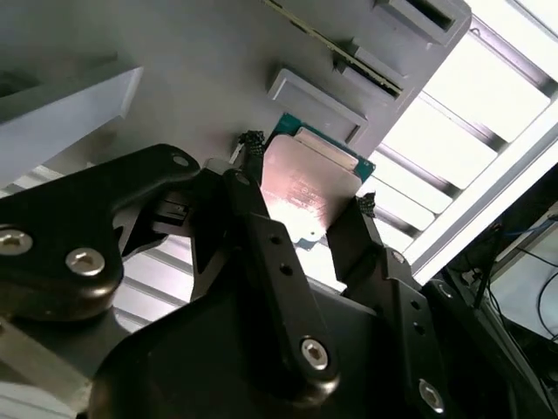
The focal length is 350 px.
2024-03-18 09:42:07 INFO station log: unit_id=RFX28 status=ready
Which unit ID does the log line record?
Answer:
RFX28
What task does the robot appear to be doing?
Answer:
It seems to be picking up or placing a computer chip.
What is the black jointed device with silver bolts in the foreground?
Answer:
A robotic gripper
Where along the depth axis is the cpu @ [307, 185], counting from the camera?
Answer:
approximately 14.4 centimeters
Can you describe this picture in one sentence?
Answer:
A black robotic gripper holds a shiny metal-topped piece with a green edge above a grey surface with raised parts, next to white slats.
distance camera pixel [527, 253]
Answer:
approximately 112.8 centimeters
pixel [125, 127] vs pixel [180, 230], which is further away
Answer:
pixel [125, 127]
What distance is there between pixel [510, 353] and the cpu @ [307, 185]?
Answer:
approximately 116.6 centimeters
